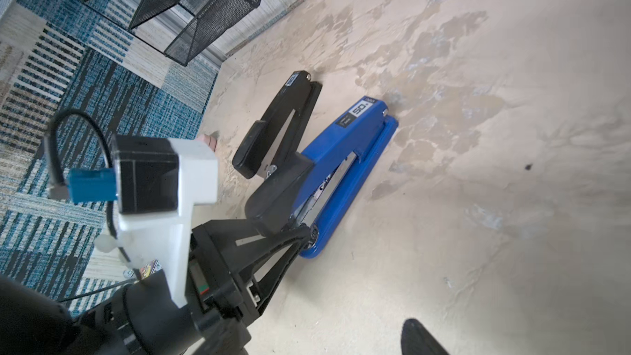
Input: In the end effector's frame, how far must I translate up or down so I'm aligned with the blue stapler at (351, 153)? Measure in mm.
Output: up 28 mm
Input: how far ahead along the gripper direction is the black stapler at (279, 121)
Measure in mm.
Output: 242 mm
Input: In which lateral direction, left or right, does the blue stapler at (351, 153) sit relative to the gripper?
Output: right
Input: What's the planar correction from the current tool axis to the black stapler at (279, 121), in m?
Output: left 0.047 m, up 0.039 m
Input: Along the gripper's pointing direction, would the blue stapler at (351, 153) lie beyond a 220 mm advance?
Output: no
